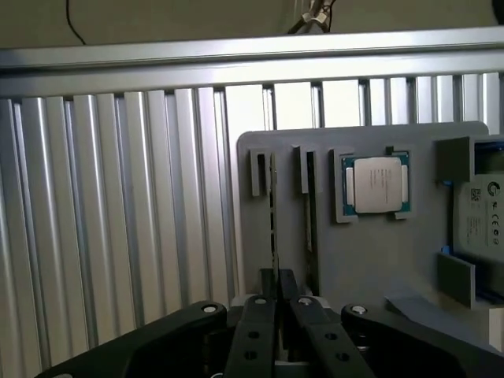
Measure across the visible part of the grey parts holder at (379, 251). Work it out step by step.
Actual size ~ 17.2 cm
Edge pixels: (241, 222), (449, 213)
Size in the image = sqrt((449 - 241)**2 + (222 - 213)**2) = 208 px
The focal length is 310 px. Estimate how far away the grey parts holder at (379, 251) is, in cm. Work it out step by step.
Distance = focal length * actual size / size in the image = 310 * 17.2 / 208 = 25.6 cm
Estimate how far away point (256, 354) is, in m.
0.08
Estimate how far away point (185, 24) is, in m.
1.07
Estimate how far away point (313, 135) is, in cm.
24.7
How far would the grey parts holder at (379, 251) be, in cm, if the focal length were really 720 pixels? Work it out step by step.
Distance = focal length * actual size / size in the image = 720 * 17.2 / 208 = 59.5 cm
